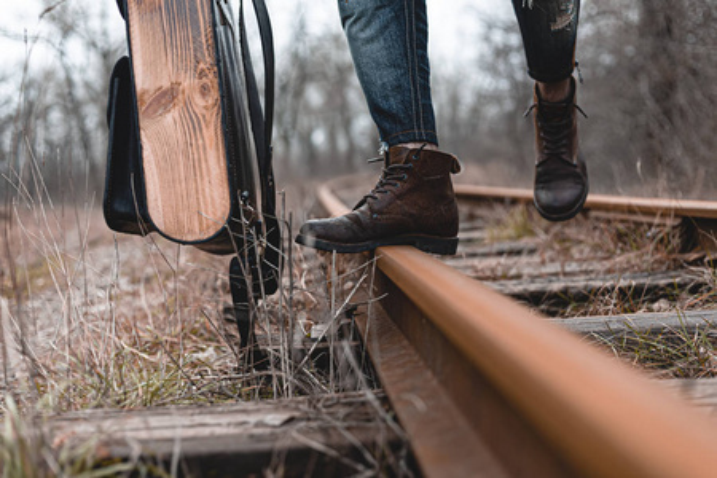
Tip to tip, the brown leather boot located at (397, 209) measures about 0.3 m.
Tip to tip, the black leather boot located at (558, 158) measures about 0.3 m.
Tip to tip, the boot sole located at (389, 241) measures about 0.3 m.
